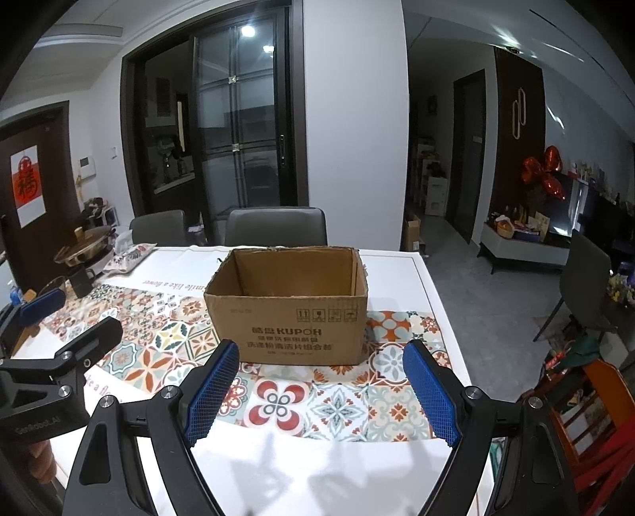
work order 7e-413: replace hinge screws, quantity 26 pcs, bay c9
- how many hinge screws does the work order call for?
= 26 pcs
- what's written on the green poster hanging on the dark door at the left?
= the poster isn't green, it's white and red with a chinese character on it.
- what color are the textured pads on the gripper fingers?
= the pads are blue.
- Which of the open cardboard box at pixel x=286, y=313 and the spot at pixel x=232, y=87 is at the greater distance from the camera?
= spot at pixel x=232, y=87
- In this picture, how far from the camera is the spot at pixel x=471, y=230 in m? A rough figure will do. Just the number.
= 2.48
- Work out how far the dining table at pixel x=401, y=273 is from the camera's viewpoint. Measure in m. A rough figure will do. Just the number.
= 0.63
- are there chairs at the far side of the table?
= yes, there are
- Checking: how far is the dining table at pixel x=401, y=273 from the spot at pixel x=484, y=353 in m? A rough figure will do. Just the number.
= 1.06
